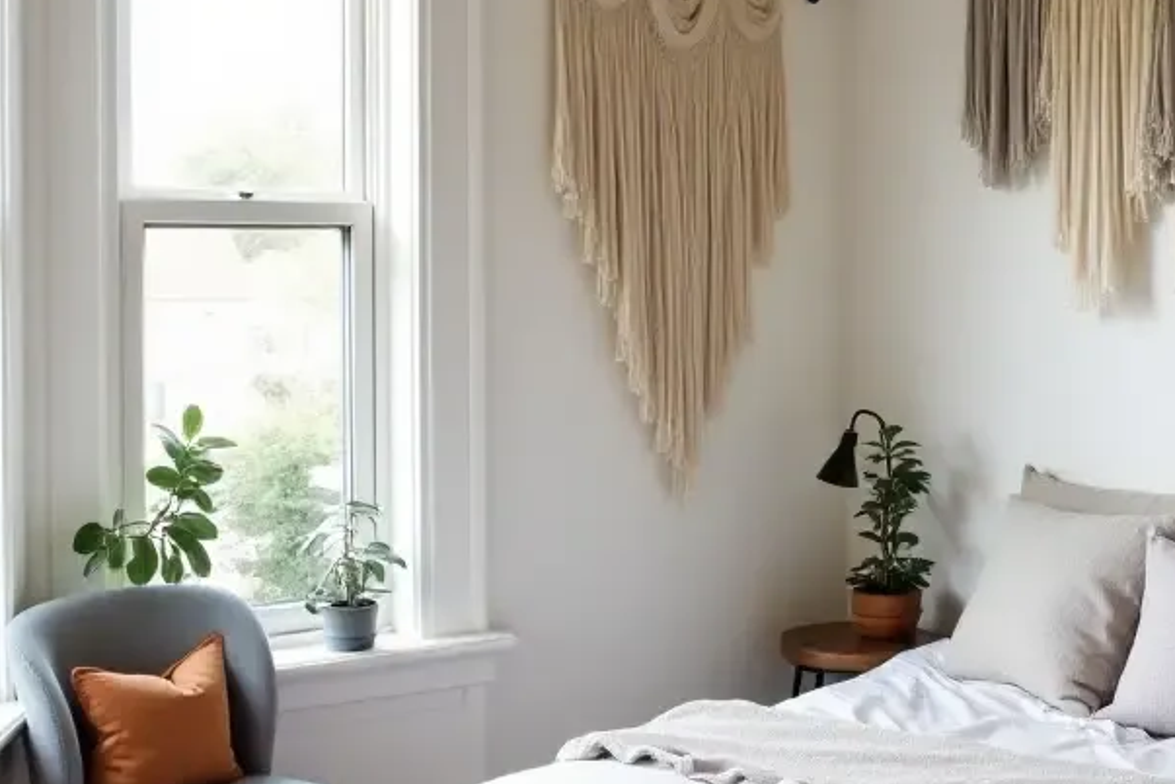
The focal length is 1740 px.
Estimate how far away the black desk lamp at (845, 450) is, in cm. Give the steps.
Edge pixels: (865, 410), (835, 487)
Actual size ≈ 19.5 cm
Apparent size = √((865 - 835)² + (487 - 410)²) = 83 px
Distance from the camera = focal length · actual size / apparent size = 1740 · 19.5 / 83 = 408.8 cm
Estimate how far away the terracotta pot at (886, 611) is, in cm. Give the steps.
Edge pixels: (850, 614), (920, 614)
Actual size ≈ 16.7 cm
Apparent size = 920 - 850 = 70 px
Distance from the camera = focal length · actual size / apparent size = 1740 · 16.7 / 70 = 415.1 cm
